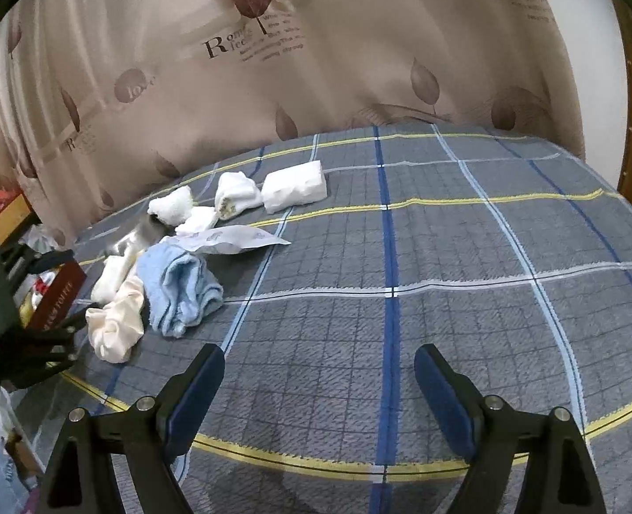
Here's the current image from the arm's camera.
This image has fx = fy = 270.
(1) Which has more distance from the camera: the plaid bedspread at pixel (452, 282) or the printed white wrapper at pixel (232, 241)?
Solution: the printed white wrapper
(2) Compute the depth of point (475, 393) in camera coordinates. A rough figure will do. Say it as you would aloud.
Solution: seven centimetres
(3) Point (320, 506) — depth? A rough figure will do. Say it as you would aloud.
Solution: eight centimetres
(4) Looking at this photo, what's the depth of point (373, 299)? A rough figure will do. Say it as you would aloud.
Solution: sixteen centimetres
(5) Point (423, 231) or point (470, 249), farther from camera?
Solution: point (423, 231)
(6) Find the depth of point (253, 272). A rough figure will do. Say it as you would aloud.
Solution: twenty-two centimetres
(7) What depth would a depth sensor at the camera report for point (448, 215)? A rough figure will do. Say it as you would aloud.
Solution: twenty-two centimetres
